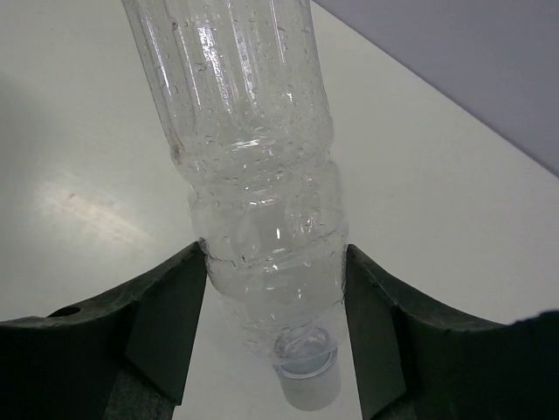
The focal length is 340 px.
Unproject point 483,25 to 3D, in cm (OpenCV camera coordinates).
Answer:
(17.6, -16.3, 30.4)

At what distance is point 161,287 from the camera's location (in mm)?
99

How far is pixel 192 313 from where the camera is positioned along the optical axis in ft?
0.423

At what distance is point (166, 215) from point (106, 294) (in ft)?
0.703

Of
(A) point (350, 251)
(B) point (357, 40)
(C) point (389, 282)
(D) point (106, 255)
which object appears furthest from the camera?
(B) point (357, 40)

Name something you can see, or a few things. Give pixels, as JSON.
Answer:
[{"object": "clear bottle", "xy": [254, 167]}]

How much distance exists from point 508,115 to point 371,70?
166 millimetres

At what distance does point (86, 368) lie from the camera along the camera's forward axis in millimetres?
64

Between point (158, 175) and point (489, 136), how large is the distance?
0.384 m

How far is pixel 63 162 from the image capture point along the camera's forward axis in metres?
0.277

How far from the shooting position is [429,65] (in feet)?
1.212

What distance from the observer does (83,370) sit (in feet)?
0.209

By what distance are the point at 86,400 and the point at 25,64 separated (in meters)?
0.311

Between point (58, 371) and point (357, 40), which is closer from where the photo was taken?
point (58, 371)

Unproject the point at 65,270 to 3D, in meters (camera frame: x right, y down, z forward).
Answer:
(-0.177, 0.051, 0.271)

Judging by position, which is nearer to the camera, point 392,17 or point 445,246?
point 392,17

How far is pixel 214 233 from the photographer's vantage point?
14.4 centimetres

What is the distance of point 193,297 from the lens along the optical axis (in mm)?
130
